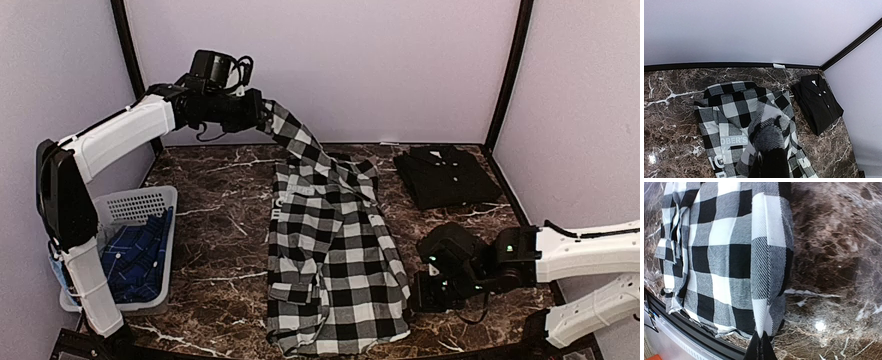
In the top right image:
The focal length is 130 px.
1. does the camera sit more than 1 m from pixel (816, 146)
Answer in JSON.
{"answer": false}
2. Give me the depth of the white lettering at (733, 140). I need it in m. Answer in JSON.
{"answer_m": 0.322}
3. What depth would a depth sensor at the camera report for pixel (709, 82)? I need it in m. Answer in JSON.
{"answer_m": 0.383}
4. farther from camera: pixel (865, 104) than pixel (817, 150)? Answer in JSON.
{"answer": true}
